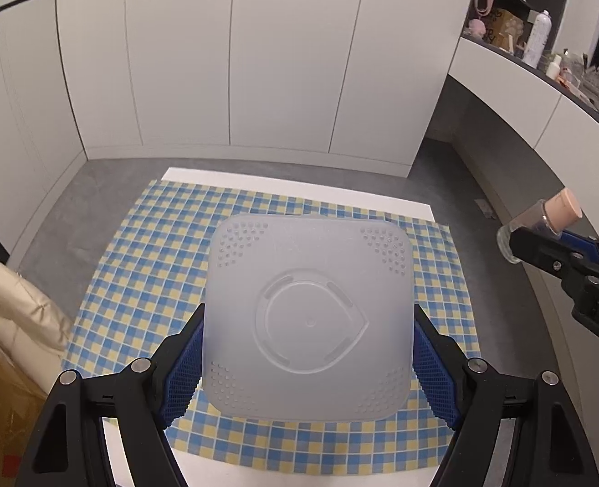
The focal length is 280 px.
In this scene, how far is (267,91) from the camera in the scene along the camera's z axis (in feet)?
3.412

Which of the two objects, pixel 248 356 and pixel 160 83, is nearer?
pixel 248 356

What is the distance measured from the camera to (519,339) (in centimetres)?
82.7

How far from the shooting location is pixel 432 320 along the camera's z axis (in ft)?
1.202

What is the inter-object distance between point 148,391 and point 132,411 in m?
0.011

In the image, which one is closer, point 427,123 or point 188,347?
point 188,347

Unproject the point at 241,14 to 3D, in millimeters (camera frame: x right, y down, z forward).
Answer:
(-226, -850, 771)

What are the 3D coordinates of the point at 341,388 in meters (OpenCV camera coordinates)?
(0.015, 0.053, 0.091)

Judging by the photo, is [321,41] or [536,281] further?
[536,281]

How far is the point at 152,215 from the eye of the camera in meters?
0.436

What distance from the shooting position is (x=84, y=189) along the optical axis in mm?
1083

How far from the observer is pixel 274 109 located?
1104 mm

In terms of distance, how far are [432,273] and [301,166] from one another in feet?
3.364

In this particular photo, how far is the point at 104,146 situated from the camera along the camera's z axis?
3.875 ft

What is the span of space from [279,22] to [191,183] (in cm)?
78.4

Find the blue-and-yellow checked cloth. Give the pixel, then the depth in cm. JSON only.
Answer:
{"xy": [145, 272], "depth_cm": 36.5}

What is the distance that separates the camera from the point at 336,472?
0.761ft

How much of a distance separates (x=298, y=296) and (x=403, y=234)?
47mm
